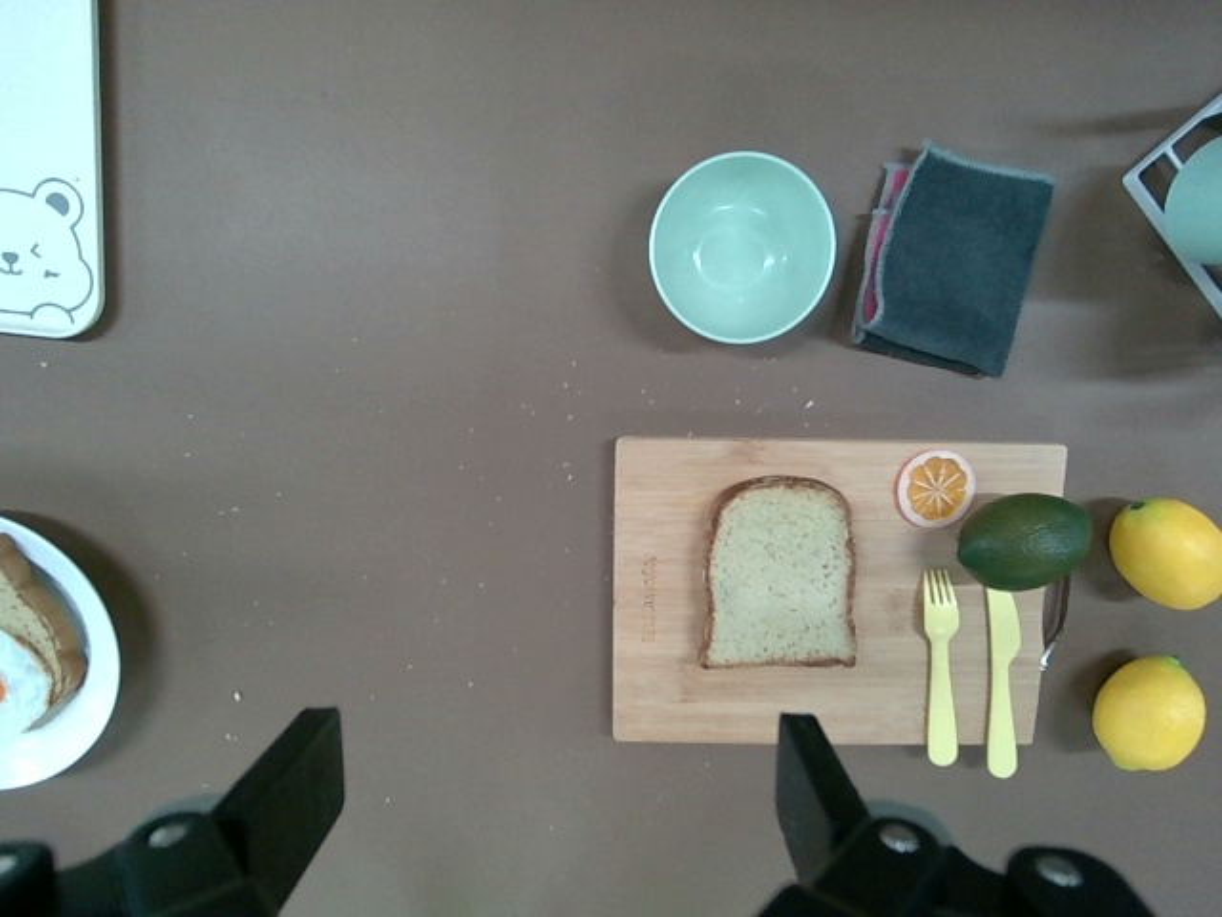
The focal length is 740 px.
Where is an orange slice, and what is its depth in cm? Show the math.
Location: (936, 488)
Edge pixels: (896, 488), (974, 488)
Apparent size = 974 - 896 = 78 px
Real size ≈ 5.7 cm
Distance = focal length * real size / apparent size = 740 * 5.7 / 78 = 54.1 cm
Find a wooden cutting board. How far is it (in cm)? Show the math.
Location: (669, 698)
Edge pixels: (837, 742), (840, 440)
Apparent size = sqrt((840 - 837)^2 + (742 - 440)^2) = 302 px
Real size ≈ 23.7 cm
Distance = focal length * real size / apparent size = 740 * 23.7 / 302 = 58.1 cm
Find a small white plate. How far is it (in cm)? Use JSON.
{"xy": [48, 749], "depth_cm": 56.8}
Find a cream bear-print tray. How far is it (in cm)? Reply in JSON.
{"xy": [48, 46], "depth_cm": 50.8}
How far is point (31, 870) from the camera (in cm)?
9.9
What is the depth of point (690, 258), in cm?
51.2
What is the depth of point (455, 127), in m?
0.516
